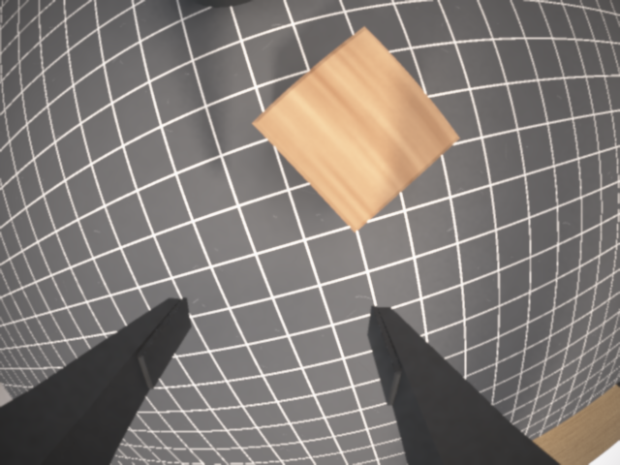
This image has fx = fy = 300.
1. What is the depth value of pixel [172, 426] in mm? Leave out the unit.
200
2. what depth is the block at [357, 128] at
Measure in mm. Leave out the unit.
91
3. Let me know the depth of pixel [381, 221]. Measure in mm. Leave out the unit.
151
